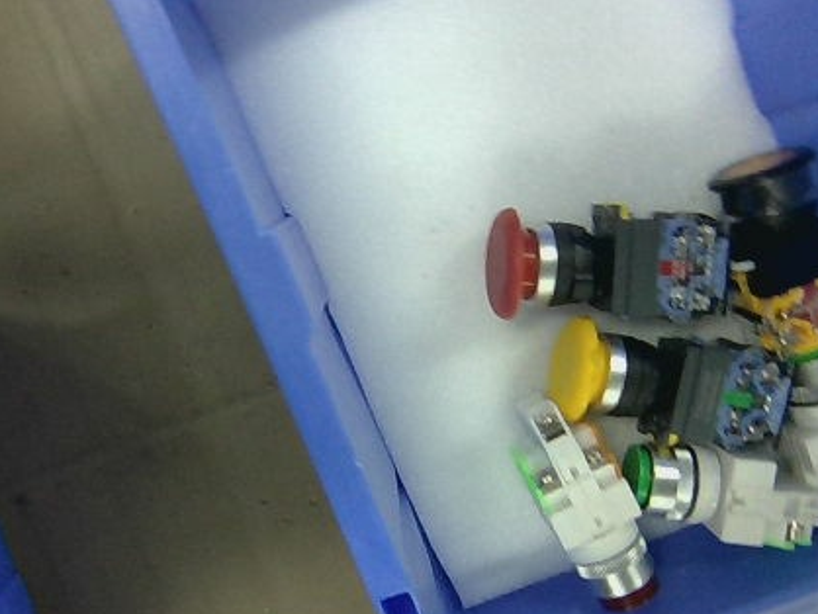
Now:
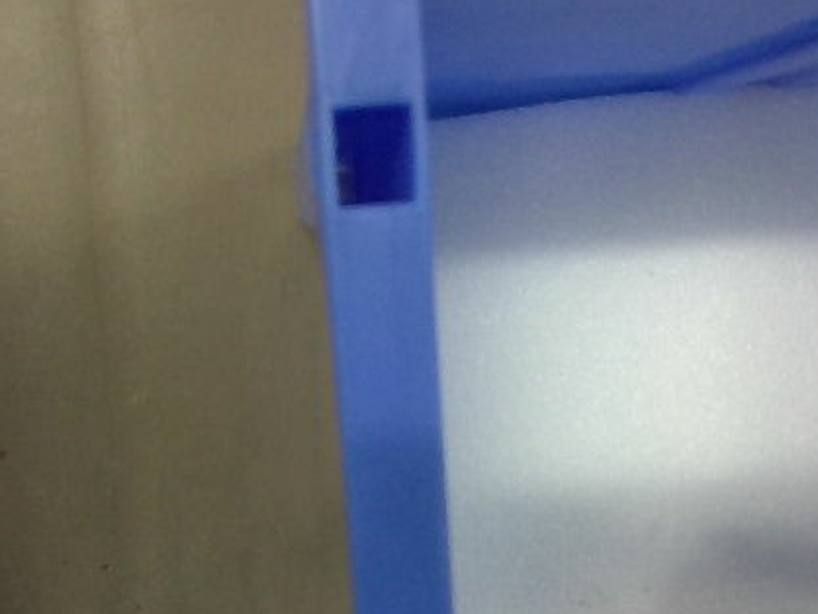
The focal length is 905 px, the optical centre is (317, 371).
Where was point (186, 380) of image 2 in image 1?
[157, 188]
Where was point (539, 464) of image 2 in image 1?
[376, 152]
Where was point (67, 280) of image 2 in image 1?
[67, 150]
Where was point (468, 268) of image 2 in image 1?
[287, 45]
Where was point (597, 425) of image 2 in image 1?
[403, 114]
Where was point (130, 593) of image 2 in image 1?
[170, 337]
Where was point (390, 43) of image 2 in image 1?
out of view
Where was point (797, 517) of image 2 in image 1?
[554, 128]
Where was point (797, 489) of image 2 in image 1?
[547, 110]
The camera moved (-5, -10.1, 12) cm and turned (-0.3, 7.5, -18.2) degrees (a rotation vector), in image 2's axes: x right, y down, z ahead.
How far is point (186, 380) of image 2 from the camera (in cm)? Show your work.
In image 1: (157, 188)
Lens distortion: small
Without the rotation = (157, 188) rotated by (0.3, -7.5, 18.2) degrees = (102, 117)
Parallax in y = 117 − 380 = -263 px
Pixels from centre = 117 − 371 = -254 px
Depth = (focal length × move down − pixels from centre × move ahead) ÷ parallax = (905 × (-10.1) − (-254) × 12) ÷ (-263) = (-9140.5 − (-3048)) ÷ (-263) = -6092.5 ÷ (-263) = 23.2 cm
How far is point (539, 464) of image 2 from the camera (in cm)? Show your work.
In image 1: (376, 152)
Lens distortion: small
Without the rotation = (376, 152) rotated by (0.3, -7.5, 18.2) degrees = (325, 159)
Parallax in y = 159 − 464 = -305 px
Pixels from centre = 159 − 371 = -212 px
Depth = (focal length × move down − pixels from centre × move ahead) ÷ parallax = (905 × (-10.1) − (-212) × 12) ÷ (-305) = (-9140.5 − (-2544)) ÷ (-305) = -6596.5 ÷ (-305) = 21.6 cm
